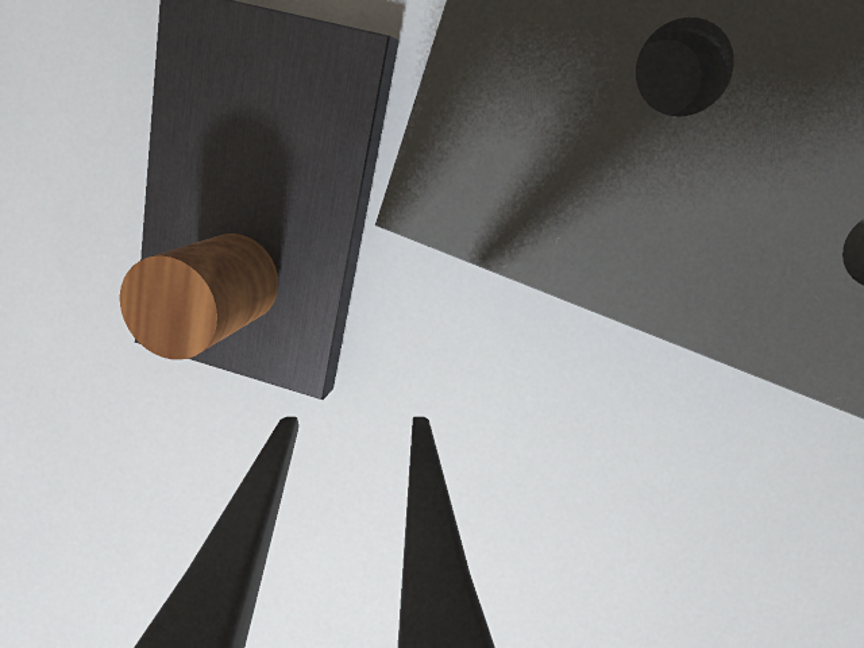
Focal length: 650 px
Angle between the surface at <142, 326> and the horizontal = 0 deg
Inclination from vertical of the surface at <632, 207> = 90 deg
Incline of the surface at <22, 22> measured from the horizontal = 0 deg
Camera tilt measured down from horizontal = 69 deg
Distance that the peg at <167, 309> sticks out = 0.037 m
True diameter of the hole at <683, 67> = 0.020 m
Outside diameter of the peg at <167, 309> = 0.028 m
